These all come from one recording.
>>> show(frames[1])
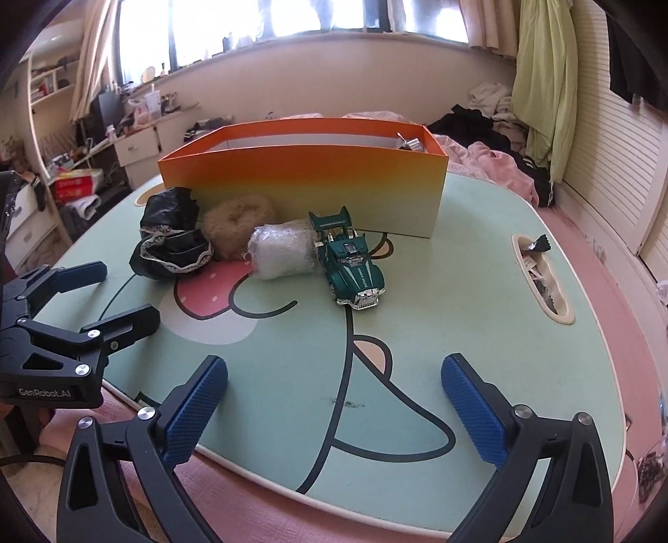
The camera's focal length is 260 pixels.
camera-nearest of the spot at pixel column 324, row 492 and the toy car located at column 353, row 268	spot at pixel column 324, row 492
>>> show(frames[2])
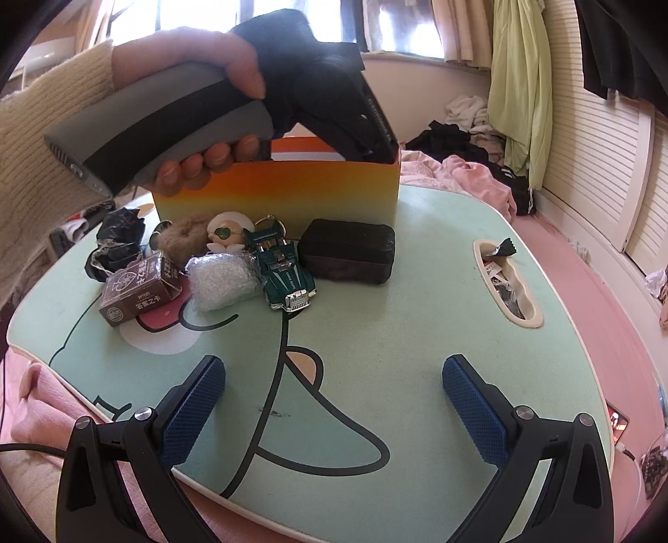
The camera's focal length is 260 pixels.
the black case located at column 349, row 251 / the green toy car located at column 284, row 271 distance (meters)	0.042
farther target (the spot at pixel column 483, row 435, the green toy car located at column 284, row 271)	green toy car located at column 284, row 271
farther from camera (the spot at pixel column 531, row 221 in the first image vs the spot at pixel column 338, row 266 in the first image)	spot at pixel column 531, row 221 in the first image
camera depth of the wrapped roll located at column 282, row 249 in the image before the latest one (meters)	0.171
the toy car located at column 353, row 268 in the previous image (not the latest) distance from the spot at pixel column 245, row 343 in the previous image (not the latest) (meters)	0.082
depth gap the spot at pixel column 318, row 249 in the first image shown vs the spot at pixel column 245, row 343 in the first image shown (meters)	0.033
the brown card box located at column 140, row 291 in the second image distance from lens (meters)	0.130
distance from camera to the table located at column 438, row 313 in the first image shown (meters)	0.161
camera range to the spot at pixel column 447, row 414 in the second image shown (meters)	0.103
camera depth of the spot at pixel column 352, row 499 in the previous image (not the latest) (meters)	0.083
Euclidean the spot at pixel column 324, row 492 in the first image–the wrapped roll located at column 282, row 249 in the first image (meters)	0.147
